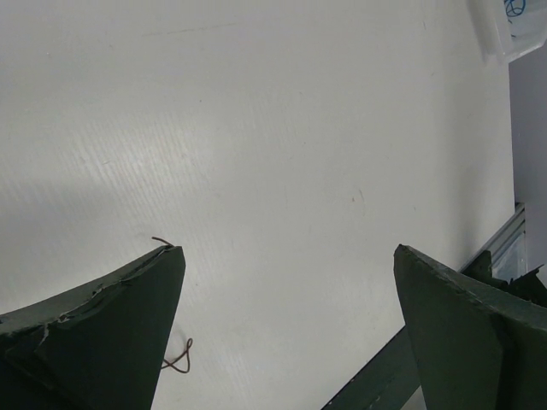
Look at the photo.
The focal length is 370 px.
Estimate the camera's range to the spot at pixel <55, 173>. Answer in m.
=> 0.257 meters or so.
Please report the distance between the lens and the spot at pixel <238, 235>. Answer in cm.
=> 35.1 centimeters or so.
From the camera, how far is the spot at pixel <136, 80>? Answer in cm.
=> The spot at pixel <136, 80> sits about 28.3 centimeters away.
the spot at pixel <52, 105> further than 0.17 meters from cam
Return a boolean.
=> True
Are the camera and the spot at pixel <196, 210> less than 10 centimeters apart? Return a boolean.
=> False
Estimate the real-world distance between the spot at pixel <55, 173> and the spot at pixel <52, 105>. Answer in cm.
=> Roughly 4.5 centimeters in a straight line.
